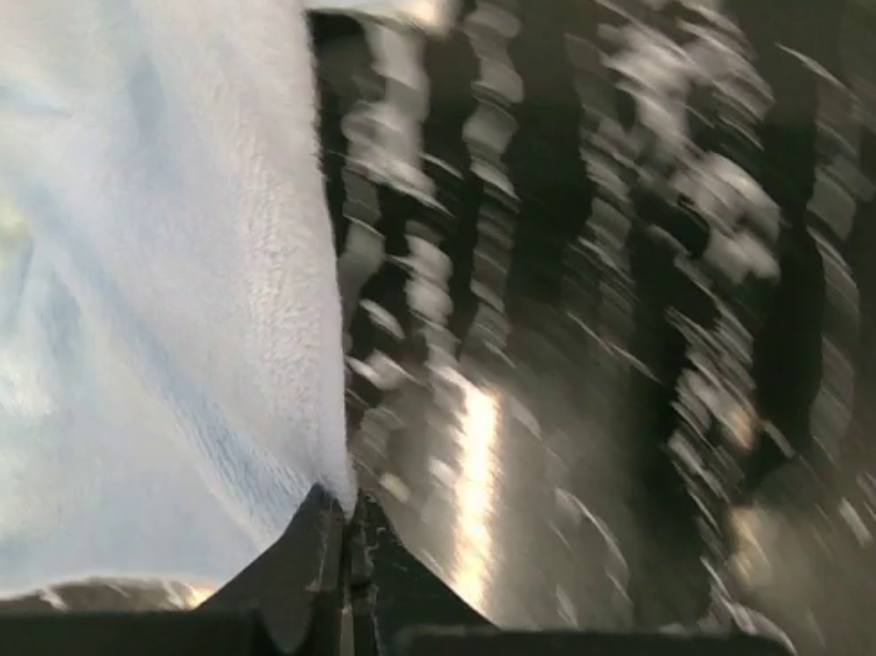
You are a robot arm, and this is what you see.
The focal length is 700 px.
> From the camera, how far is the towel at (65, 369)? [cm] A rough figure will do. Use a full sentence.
From the viewpoint of this photo, the towel is 26 cm away.
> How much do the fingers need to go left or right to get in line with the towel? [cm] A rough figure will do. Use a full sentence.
The left-right offset of the towel with respect to the end effector is 11 cm to the left.
